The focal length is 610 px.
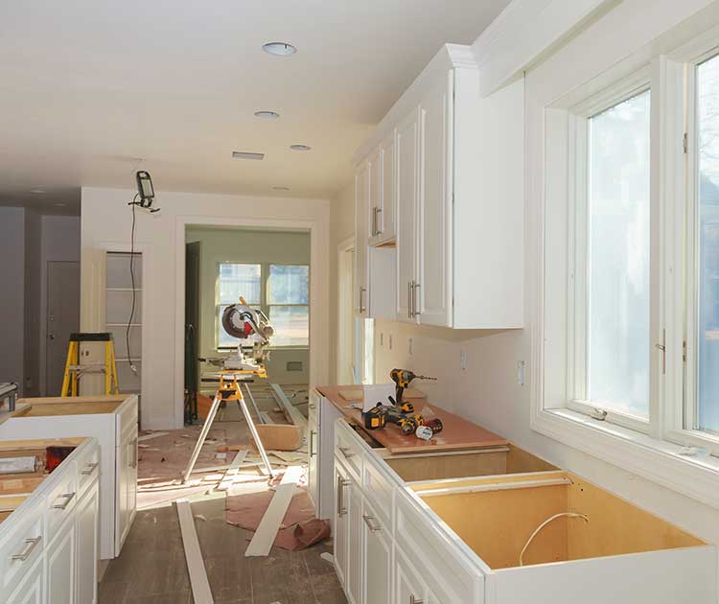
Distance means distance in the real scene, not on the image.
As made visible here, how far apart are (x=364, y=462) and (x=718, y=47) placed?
1765mm

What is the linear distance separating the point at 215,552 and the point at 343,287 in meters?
3.39

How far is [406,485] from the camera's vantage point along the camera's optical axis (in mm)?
1908

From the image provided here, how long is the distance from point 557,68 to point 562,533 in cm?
161

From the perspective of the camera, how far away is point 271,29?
2545 millimetres

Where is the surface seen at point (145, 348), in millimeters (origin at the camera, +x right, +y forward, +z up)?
(-2333, 6590, -506)

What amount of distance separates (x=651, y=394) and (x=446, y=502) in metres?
0.71

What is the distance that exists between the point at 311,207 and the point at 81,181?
241 cm

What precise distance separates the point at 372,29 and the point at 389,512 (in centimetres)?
193

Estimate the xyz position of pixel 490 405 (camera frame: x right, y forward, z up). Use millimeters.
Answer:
(585, 2707, -461)

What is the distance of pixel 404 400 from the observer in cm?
345

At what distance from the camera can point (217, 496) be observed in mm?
4312

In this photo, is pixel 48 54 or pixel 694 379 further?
pixel 48 54

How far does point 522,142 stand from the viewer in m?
2.36

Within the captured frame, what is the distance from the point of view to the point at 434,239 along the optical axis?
2.42m

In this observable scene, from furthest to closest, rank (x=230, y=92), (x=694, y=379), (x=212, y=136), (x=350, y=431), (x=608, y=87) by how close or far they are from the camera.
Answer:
1. (x=212, y=136)
2. (x=230, y=92)
3. (x=350, y=431)
4. (x=608, y=87)
5. (x=694, y=379)

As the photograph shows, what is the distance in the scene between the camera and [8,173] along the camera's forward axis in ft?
18.2

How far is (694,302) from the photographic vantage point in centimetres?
167

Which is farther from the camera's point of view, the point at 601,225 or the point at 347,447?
the point at 347,447

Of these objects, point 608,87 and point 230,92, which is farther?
point 230,92

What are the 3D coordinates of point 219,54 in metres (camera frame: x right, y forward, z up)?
(-0.65, 2.80, 1.15)

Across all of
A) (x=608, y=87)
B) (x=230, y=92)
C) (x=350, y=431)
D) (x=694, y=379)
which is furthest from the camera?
(x=230, y=92)

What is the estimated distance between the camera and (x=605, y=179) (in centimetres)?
212
